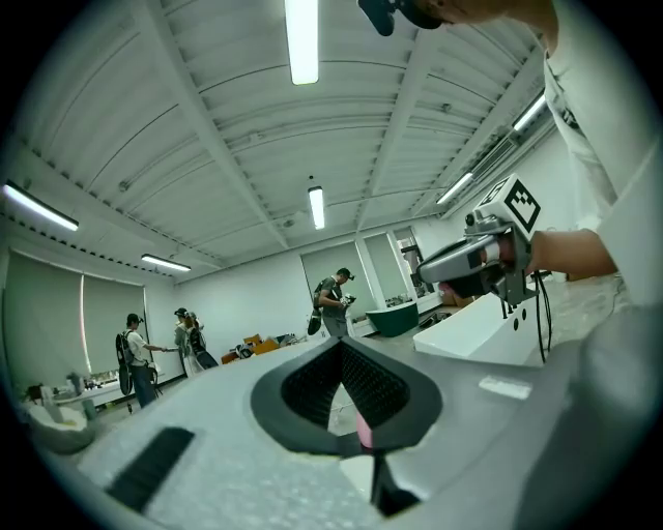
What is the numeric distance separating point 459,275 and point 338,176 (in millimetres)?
2525

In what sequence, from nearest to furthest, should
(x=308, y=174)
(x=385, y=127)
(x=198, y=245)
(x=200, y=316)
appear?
(x=385, y=127) < (x=308, y=174) < (x=198, y=245) < (x=200, y=316)

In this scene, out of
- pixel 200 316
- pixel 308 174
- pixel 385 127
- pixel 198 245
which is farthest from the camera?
pixel 200 316

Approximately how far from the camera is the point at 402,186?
9.852ft

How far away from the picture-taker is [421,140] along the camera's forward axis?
71.53 inches

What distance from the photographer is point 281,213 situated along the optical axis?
275.1 centimetres

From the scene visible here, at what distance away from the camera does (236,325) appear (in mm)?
3543

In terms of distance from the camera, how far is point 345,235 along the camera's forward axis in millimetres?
4390

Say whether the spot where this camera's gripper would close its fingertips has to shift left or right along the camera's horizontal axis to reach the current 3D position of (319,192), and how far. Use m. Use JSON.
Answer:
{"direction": "left", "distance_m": 0.209}

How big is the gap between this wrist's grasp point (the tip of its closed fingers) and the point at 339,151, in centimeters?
228.3

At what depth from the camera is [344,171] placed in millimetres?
2201

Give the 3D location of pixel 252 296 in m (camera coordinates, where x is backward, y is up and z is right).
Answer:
(-3.775, -0.876, -2.150)

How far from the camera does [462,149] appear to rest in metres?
2.005

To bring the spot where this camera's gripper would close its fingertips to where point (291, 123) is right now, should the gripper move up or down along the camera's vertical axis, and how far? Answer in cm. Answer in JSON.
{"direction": "up", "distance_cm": 149.3}

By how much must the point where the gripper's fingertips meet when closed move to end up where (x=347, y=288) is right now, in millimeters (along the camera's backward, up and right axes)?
(-4018, -618, 339)

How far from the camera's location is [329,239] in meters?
4.323

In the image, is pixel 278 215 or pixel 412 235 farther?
pixel 412 235

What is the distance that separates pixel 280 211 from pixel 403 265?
11.609ft

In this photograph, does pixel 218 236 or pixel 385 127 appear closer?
pixel 385 127

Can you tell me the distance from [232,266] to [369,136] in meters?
4.349

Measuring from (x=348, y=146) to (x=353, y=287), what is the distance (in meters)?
3.245

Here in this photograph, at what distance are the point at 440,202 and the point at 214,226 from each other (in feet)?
16.252

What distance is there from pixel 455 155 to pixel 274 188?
11.044 ft

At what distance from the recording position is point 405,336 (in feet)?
9.753

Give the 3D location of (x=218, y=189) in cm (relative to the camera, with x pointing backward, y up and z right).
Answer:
(-171.9, 99.4, -157.4)

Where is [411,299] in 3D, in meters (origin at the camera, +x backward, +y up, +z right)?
(-4.080, -1.028, 2.166)

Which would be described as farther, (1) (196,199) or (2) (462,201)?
(2) (462,201)
